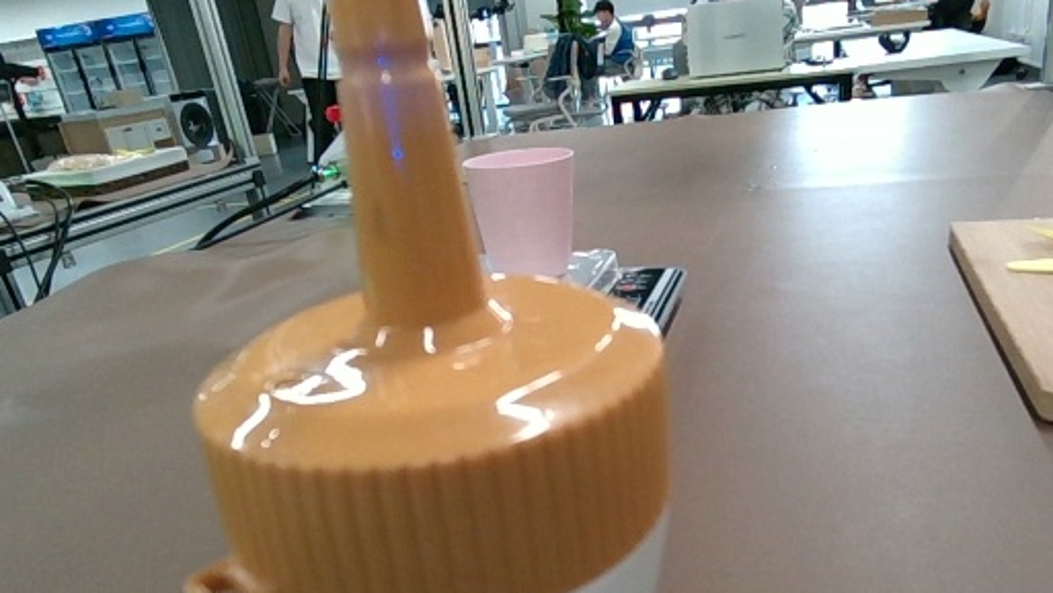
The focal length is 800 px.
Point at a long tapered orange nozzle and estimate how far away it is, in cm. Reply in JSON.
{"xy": [423, 282], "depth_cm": 8.8}
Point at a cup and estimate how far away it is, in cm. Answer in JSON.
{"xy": [520, 189], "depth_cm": 52.3}
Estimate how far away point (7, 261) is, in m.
1.42
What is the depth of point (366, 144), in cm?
8.4
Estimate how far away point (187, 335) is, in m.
0.67
